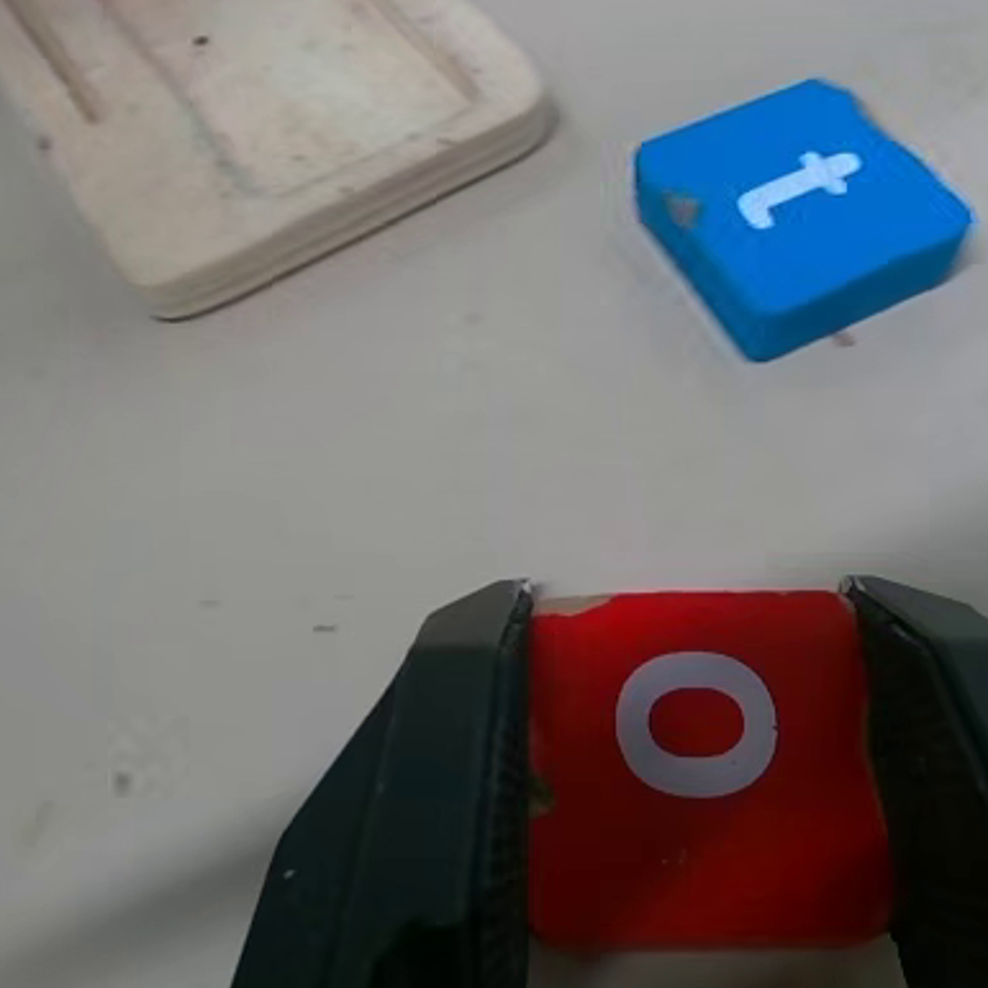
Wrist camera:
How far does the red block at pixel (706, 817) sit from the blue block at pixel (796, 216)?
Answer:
Around 69 mm, point to point.
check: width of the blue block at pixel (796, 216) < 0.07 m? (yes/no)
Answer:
Yes
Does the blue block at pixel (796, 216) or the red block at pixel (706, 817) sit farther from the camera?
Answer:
The blue block.
